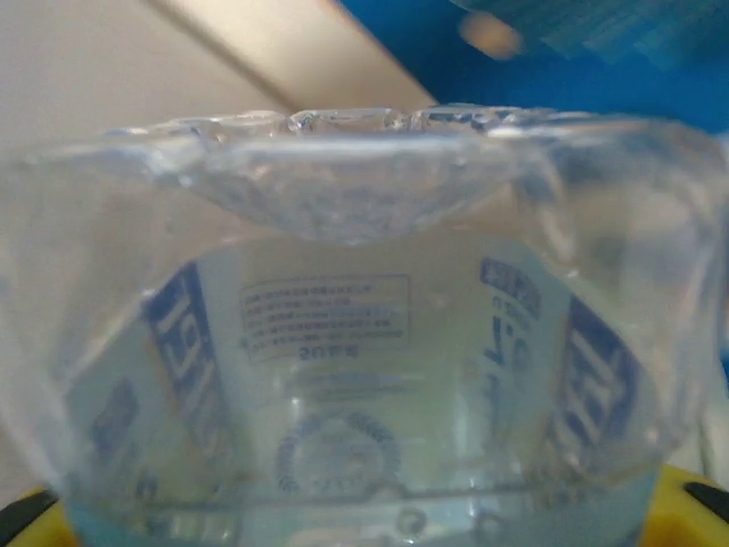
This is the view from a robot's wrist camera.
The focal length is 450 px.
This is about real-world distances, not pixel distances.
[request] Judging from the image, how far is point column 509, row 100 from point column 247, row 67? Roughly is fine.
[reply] 280 millimeters
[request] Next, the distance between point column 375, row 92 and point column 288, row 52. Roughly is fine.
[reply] 98 millimeters
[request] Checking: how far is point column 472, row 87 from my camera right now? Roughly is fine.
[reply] 438 millimeters
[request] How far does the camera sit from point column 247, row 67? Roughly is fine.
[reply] 486 millimeters
